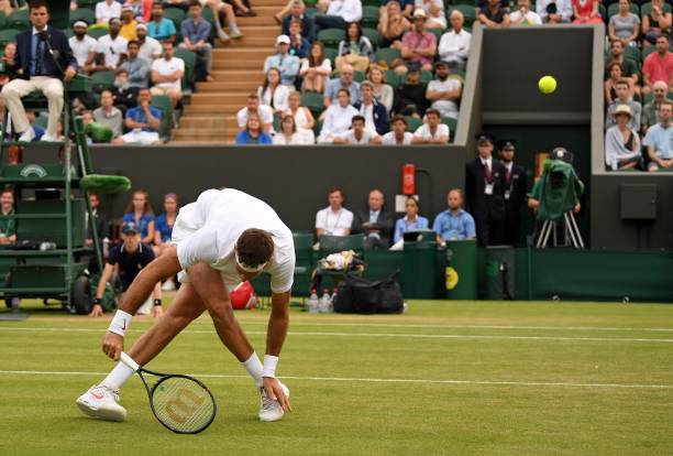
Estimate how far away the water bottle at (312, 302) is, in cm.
1706.2
